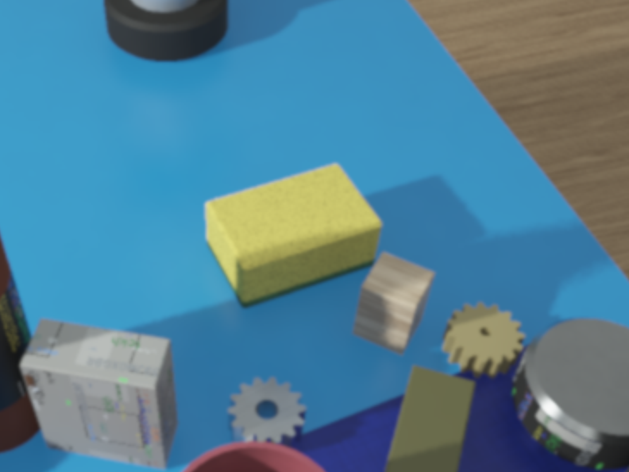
distance between the block near (x=428, y=443) and the box near (x=102, y=391): 17 centimeters
depth at the block near (x=428, y=443): 45 centimeters
the box near (x=102, y=391) distance to camera: 40 centimeters
point (x=578, y=116) vs point (x=49, y=453) farther: Point (x=578, y=116)
point (x=476, y=205) distance from lens: 61 centimeters
sensor-to-point (x=87, y=266) distance: 55 centimeters
